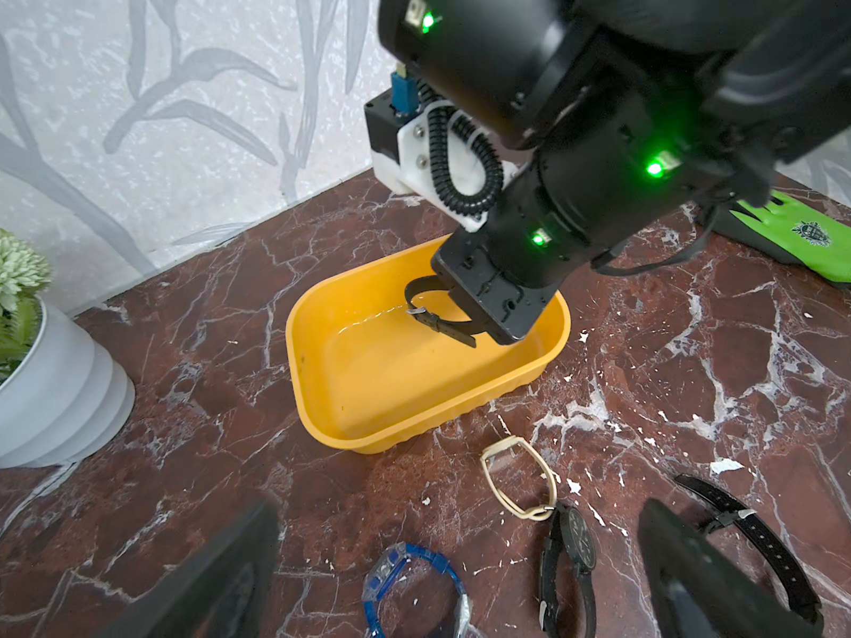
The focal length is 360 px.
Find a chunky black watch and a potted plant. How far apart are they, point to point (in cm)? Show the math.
Chunky black watch: pixel (568, 537), depth ≈ 25.8 cm
Potted plant: pixel (43, 393), depth ≈ 27.3 cm
Gap across the image ≈ 40.8 cm
Depth gap = 27.3 - 25.8 = 1.5 cm
Total distance = sqrt(gap across the image^2 + depth gap^2) = sqrt(40.8^2 + 1.5^2) = 40.8 cm
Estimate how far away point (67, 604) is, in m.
0.278
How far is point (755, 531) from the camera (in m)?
0.273
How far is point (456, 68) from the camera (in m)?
0.116
